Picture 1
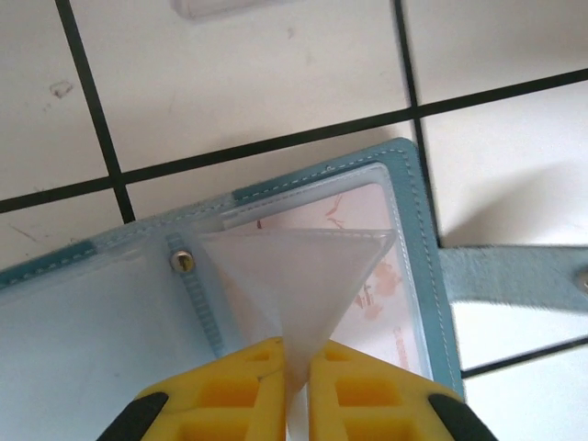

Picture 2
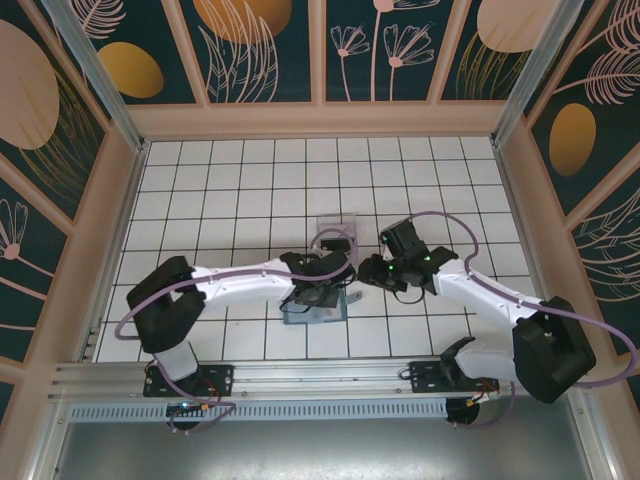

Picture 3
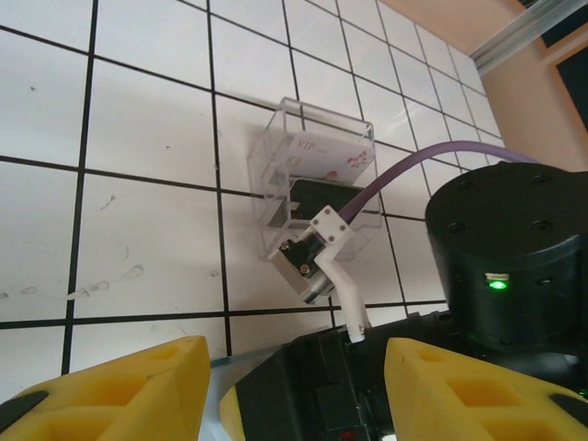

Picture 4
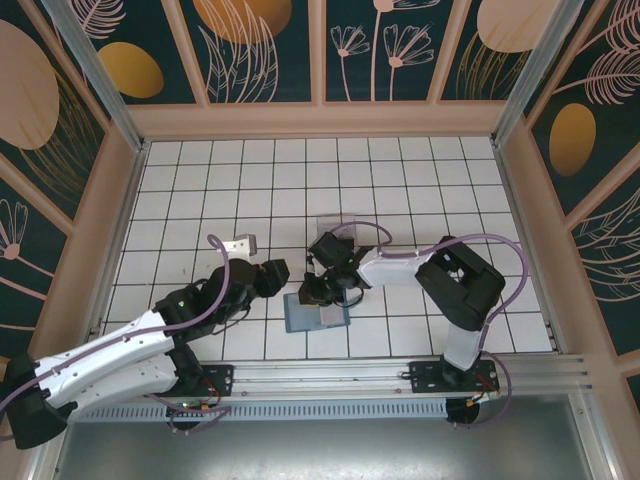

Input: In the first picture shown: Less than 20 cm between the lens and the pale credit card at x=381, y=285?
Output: yep
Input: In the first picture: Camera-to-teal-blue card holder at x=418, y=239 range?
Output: It's 12.1 cm away.
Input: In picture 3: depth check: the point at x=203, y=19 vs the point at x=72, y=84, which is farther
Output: The point at x=203, y=19 is the more distant one.
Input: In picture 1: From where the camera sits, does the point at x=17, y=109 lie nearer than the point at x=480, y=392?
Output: yep
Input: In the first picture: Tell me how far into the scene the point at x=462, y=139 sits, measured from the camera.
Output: Somewhere near 12.4 cm.
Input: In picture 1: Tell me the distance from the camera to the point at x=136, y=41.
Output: I'd say 10.9 cm.
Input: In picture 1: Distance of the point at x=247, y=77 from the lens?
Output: Roughly 11.4 cm from the viewpoint.
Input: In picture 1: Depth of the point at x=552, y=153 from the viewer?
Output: About 12.8 cm.
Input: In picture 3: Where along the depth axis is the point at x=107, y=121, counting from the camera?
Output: About 26.6 cm.
